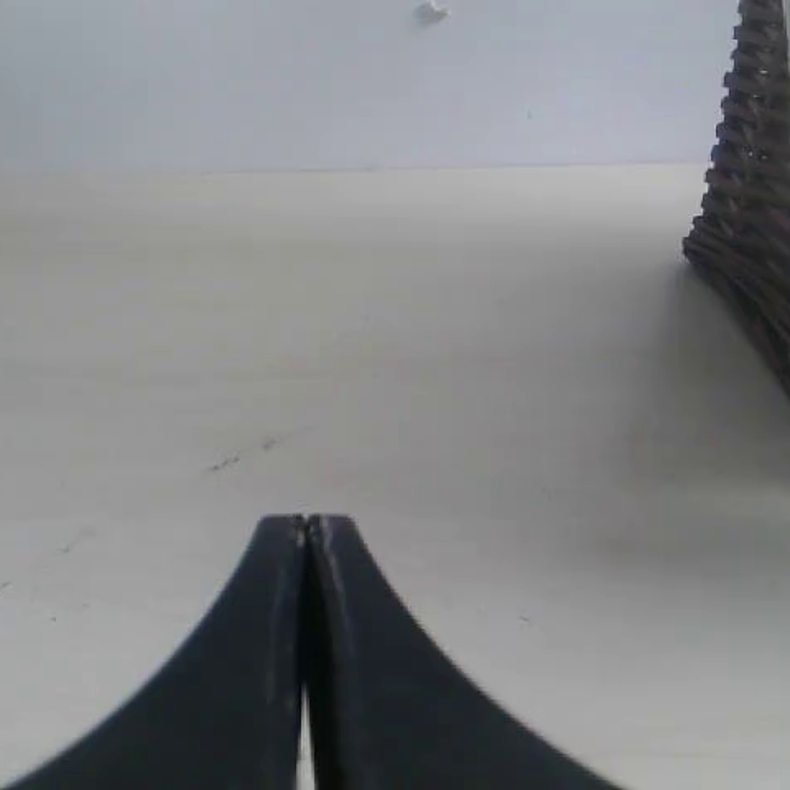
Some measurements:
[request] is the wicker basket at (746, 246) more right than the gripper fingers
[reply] yep
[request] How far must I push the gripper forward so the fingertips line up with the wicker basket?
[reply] ~33.6 cm
